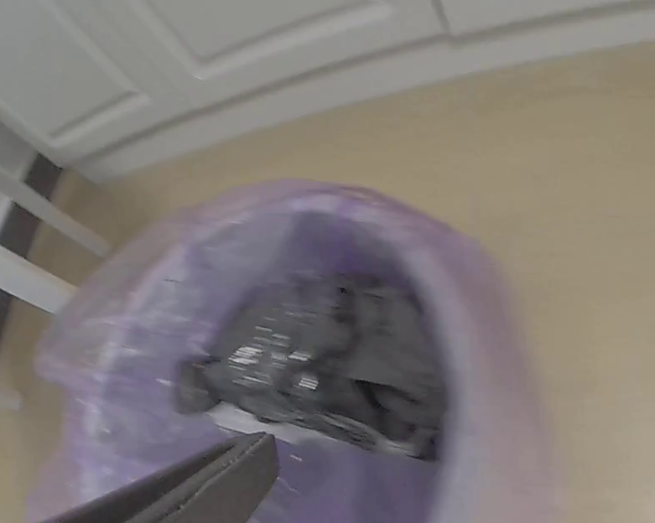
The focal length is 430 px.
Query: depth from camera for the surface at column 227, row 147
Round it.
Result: 29 inches
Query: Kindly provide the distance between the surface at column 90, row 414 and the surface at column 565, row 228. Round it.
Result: 16 inches
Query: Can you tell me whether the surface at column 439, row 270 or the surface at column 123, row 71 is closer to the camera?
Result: The surface at column 439, row 270
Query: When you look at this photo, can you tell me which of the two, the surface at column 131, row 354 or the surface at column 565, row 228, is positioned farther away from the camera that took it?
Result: The surface at column 565, row 228
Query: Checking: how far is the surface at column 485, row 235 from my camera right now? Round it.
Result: 17 inches
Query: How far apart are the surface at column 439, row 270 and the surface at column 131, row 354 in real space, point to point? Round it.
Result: 8 inches
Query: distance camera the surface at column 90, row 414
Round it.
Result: 10 inches
